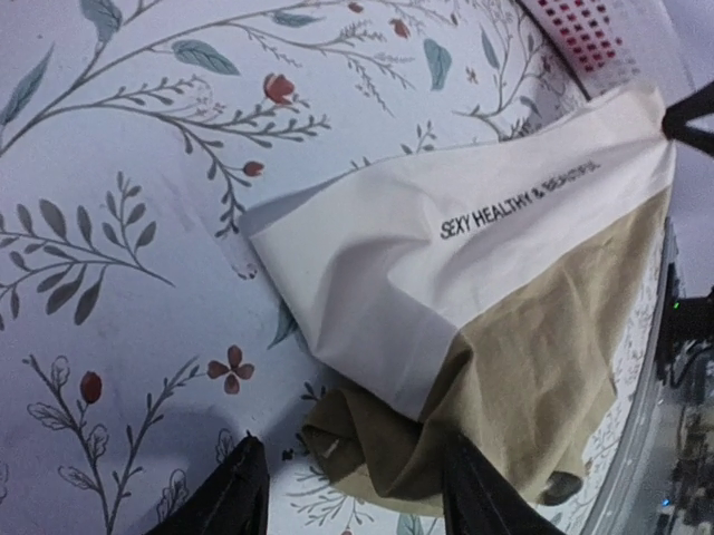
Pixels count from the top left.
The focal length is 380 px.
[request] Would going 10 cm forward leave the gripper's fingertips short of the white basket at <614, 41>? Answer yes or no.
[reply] Yes
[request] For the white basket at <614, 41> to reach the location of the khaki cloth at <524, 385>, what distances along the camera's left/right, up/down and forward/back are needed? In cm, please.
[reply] 13.6 cm left / 21.7 cm down / 8.3 cm back
